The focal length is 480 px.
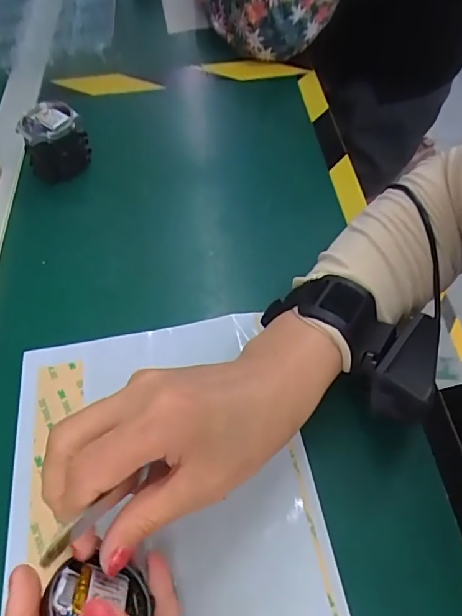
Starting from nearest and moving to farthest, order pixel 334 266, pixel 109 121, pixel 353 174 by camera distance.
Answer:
pixel 334 266, pixel 353 174, pixel 109 121

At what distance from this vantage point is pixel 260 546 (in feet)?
0.92

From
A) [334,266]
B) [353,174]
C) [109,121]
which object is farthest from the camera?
[109,121]

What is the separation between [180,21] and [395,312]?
0.56 metres

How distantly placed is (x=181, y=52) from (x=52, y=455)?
504mm

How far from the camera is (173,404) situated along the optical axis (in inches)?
7.52

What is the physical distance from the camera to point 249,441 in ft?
0.69

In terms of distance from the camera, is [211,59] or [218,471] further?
[211,59]

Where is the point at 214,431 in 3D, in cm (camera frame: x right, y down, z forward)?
(-0.7, 5.2, 19.7)

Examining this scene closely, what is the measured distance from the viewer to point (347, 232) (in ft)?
1.02

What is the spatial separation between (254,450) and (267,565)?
110 mm

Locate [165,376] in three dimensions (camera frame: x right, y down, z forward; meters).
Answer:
(-0.028, 0.030, 0.205)

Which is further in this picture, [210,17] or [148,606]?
[210,17]

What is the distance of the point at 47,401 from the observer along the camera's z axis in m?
0.30

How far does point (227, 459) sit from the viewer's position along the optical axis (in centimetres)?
20.6

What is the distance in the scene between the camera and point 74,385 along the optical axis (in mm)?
307

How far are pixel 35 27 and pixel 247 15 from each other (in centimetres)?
27.5

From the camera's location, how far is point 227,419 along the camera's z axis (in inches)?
7.86

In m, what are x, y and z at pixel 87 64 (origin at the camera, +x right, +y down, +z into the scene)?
(-0.165, -0.279, 0.547)

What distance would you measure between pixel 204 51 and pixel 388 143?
0.36 meters

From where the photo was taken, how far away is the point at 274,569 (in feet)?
0.91

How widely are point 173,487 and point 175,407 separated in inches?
1.49

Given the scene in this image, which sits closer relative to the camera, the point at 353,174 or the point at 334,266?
the point at 334,266
